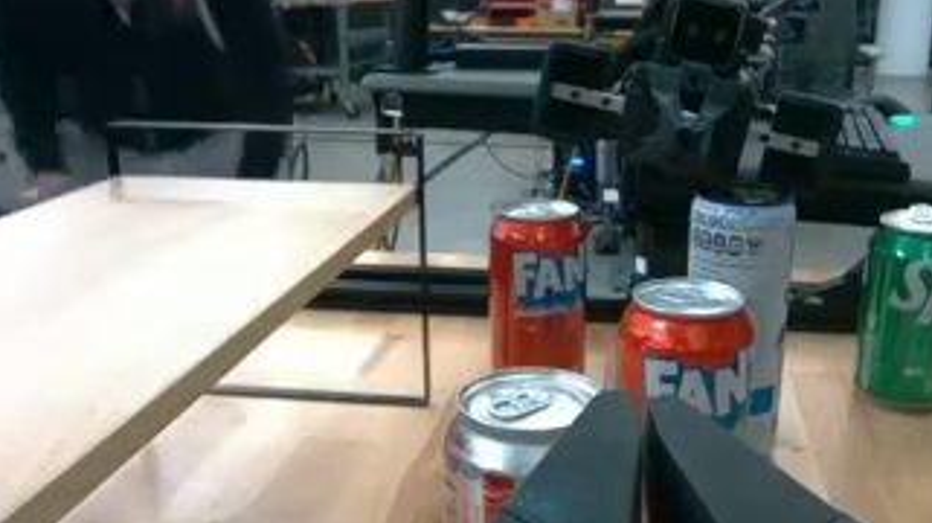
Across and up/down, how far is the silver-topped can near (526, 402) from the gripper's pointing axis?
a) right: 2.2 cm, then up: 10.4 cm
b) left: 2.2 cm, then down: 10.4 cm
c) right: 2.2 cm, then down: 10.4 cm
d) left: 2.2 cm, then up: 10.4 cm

b

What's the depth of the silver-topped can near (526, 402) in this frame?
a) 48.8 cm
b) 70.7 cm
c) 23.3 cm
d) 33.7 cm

d

